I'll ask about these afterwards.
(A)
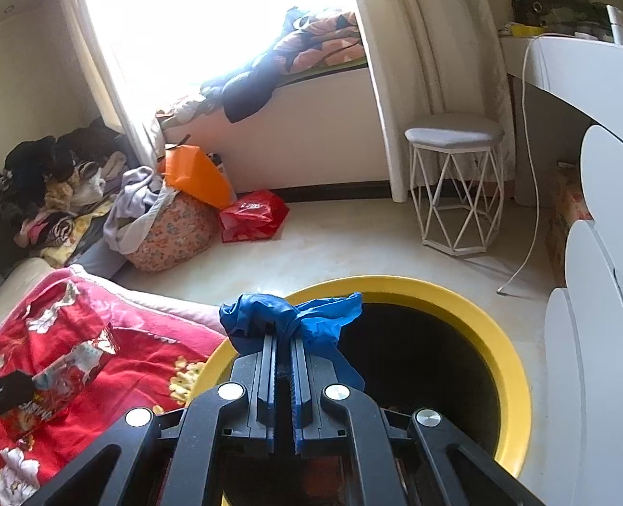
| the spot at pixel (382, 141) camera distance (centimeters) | 125 |
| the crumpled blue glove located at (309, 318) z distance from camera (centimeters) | 12 |
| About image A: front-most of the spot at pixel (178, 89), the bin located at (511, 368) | bin located at (511, 368) |
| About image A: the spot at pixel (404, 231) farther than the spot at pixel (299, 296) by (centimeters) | 90 |
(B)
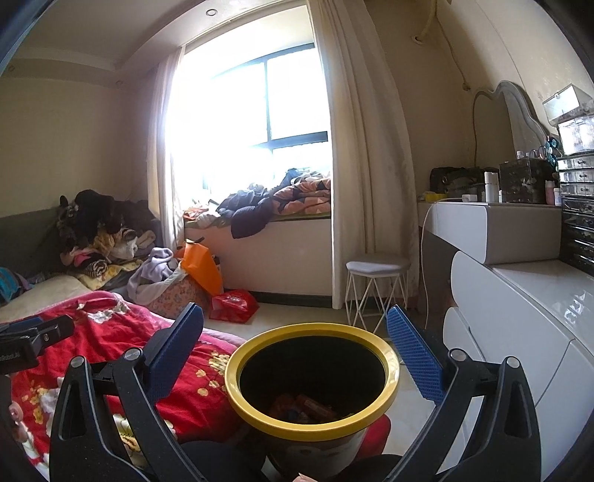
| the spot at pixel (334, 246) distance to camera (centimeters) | 127 |
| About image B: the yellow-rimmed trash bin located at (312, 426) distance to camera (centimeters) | 19 |
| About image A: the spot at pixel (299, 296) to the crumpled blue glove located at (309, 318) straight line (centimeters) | 17 |
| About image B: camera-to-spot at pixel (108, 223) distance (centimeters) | 135 |
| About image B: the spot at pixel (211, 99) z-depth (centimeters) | 239 |
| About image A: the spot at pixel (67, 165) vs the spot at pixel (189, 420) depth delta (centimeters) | 116 |
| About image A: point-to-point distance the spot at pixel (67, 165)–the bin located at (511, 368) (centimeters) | 197 |
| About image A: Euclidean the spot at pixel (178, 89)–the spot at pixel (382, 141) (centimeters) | 149 |
